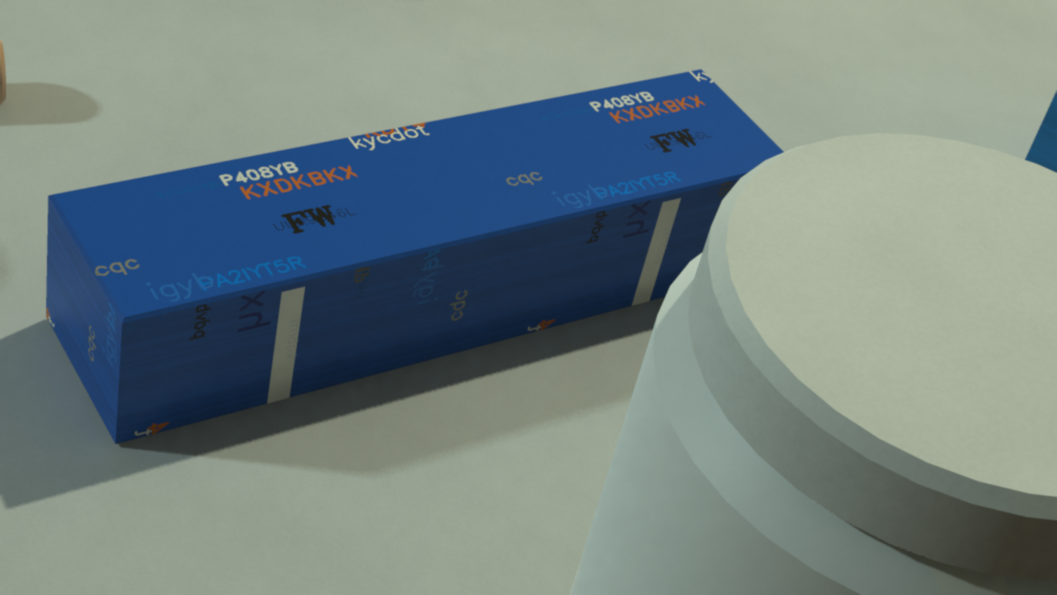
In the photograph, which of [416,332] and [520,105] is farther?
[520,105]

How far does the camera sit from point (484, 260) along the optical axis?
1.378 ft

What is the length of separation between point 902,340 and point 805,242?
0.021 meters

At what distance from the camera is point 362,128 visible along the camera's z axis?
19.70 inches

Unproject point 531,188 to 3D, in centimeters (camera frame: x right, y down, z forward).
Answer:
(0.1, -2.6, 43.1)

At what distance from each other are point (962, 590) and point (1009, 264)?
0.050 meters

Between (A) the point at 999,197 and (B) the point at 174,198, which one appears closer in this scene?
(A) the point at 999,197

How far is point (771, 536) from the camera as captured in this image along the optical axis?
23.2 cm

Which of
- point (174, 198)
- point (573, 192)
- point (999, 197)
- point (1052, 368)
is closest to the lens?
point (1052, 368)

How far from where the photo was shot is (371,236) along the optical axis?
16.01 inches

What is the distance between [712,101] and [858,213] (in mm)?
223

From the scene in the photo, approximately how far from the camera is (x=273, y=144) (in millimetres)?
488

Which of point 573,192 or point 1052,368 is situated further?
point 573,192

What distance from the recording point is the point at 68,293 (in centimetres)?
40.1

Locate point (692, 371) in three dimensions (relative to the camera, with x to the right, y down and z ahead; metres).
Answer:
(0.023, 0.010, 0.247)

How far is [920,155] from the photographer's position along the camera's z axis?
26.9 centimetres

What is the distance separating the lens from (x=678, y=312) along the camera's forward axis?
0.258 metres

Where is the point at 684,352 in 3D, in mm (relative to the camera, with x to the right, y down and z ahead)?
(22, 8, 251)

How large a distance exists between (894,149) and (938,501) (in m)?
0.068

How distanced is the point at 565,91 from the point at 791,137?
69 millimetres

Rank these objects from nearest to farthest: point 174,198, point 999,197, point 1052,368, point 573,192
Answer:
point 1052,368 → point 999,197 → point 174,198 → point 573,192

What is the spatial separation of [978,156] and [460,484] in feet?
0.561

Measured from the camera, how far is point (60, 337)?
1.358ft
